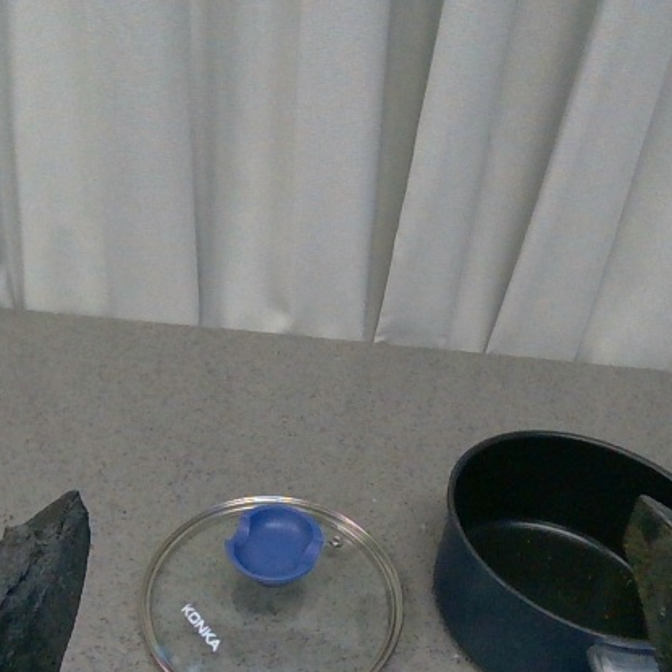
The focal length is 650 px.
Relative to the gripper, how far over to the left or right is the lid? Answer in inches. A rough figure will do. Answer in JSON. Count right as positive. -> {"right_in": -1}
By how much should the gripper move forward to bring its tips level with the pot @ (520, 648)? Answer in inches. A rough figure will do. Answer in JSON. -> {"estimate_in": 6}
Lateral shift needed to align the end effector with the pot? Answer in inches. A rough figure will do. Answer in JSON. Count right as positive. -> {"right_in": 5}
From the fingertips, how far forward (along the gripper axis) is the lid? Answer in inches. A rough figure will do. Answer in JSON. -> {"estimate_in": 8}
